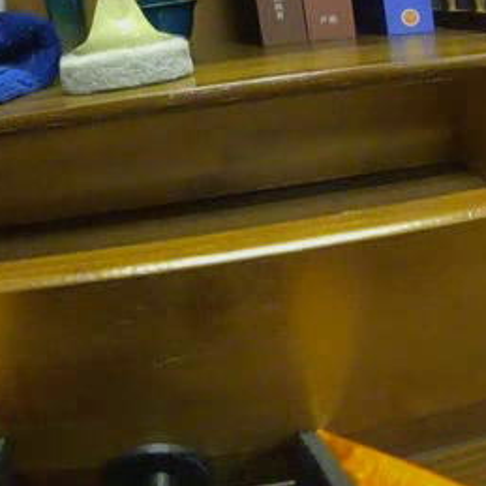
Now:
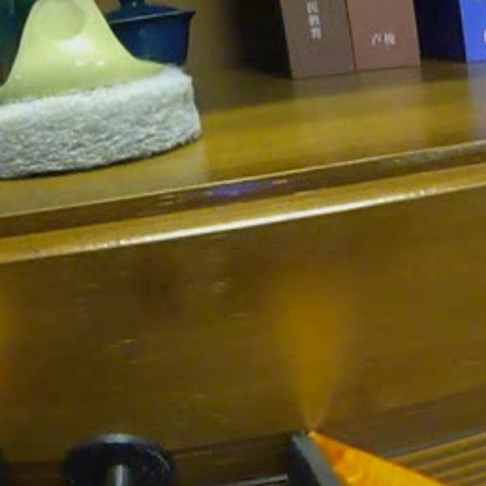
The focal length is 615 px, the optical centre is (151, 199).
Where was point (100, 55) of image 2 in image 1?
[137, 29]
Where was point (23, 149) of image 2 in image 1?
[97, 77]
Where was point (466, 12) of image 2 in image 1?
[388, 0]
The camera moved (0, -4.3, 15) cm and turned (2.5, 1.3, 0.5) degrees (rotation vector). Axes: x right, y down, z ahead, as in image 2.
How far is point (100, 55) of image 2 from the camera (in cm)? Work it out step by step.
Same point in image 1: (137, 29)
Lens distortion: too large to triangulate
Depth ≈ 18.0 cm
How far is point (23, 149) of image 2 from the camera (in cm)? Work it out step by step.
Same point in image 1: (97, 77)
Lens distortion: too large to triangulate
Depth ≈ 17.0 cm
